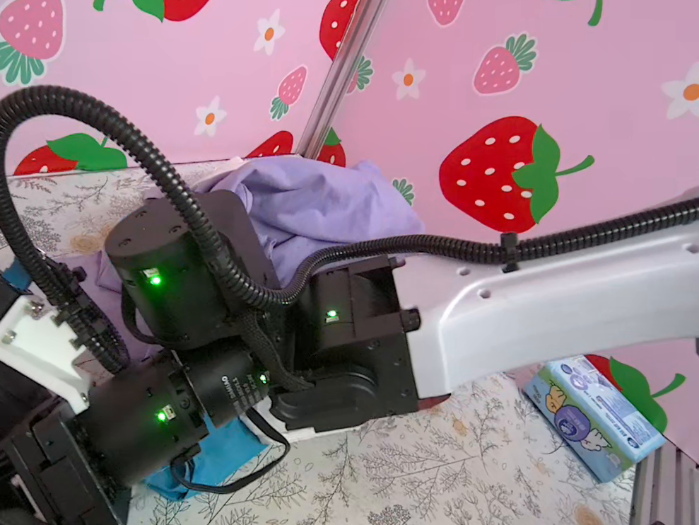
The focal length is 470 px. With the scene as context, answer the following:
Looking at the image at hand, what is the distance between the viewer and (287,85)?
2.629 ft

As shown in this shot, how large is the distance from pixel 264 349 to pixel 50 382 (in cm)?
11.0

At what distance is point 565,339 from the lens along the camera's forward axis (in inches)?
9.59

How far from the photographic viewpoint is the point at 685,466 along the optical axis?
0.712 meters

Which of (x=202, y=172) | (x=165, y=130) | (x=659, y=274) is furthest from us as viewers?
(x=202, y=172)

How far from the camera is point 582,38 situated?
0.697 metres

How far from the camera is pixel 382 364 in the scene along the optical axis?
24.3 cm

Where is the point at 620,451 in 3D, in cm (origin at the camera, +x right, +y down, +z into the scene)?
(30.5, 20.4, 57.5)

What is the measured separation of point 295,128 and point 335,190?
1.598ft

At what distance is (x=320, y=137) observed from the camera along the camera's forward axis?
0.933m

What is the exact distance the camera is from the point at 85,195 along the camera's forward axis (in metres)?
0.530

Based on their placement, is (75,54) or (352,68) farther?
(352,68)

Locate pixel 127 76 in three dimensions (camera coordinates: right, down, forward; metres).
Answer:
(-0.270, -0.208, 0.549)

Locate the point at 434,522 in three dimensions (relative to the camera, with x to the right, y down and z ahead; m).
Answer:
(0.073, 0.218, 0.428)

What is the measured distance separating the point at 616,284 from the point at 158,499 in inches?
12.25

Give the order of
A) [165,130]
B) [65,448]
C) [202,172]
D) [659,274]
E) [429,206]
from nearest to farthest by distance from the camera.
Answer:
1. [65,448]
2. [659,274]
3. [165,130]
4. [202,172]
5. [429,206]

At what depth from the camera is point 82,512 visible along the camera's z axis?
20.4cm

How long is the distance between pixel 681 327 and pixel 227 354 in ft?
0.708

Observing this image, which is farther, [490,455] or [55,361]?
[490,455]

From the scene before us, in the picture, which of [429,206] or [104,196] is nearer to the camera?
[104,196]

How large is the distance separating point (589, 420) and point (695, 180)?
32.2 cm

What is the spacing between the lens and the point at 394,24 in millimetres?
827

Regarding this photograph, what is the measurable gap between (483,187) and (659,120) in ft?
0.773
